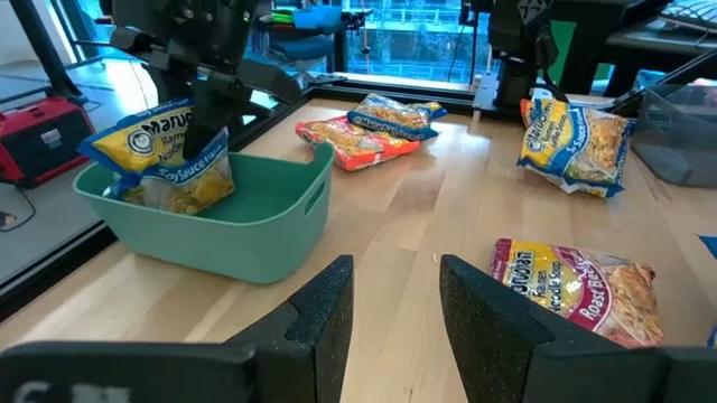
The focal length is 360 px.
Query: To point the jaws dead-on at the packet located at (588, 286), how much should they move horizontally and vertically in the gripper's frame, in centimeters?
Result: right: 15 cm; down: 9 cm
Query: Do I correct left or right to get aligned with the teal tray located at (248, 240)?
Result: left
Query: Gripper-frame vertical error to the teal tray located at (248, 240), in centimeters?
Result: down: 6 cm
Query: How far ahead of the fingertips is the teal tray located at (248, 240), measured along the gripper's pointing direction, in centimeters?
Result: approximately 15 cm
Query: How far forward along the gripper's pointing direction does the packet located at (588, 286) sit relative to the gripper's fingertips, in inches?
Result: approximately 5 in
